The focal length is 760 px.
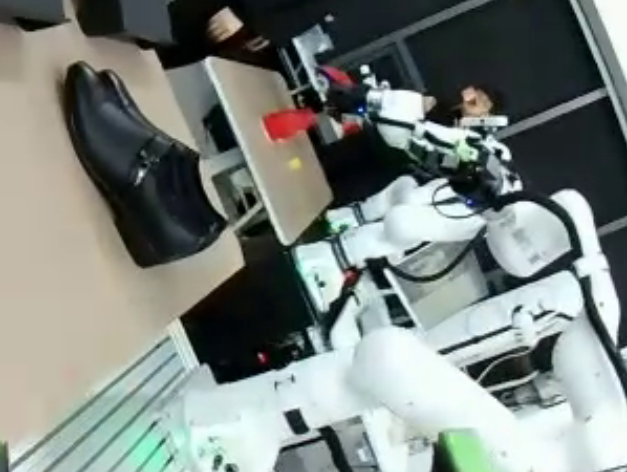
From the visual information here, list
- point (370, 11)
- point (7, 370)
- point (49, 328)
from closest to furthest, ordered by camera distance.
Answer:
point (7, 370) → point (49, 328) → point (370, 11)

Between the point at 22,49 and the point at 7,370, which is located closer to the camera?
the point at 7,370

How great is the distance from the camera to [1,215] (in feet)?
2.176

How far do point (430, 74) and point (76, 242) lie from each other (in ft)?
14.043

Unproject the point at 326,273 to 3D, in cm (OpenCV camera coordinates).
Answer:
(4.0, 11.5, 231.4)

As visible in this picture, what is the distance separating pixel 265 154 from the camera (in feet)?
7.633

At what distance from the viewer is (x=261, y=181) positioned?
2168 mm

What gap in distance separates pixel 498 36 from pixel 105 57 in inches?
158.76

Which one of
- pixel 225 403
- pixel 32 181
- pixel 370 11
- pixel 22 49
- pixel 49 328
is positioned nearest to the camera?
pixel 49 328

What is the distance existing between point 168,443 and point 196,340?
1258mm

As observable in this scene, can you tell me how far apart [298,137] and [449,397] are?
6.595 ft

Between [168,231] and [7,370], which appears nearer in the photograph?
[7,370]

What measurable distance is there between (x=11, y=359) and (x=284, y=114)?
2.067 metres

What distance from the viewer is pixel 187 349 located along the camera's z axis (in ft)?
4.159

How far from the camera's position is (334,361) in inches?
44.32

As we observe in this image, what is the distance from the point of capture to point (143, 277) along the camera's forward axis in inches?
35.91

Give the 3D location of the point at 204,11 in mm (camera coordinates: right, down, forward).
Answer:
(-368, -781, 2544)

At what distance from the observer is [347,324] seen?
94.23 inches

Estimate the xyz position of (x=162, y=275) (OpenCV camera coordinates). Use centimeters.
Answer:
(-19.3, 5.1, 96.2)

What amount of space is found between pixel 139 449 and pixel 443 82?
13.625 ft

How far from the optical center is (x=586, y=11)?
4.400 meters

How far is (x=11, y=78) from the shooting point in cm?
77.2

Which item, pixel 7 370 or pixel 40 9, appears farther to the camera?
pixel 40 9
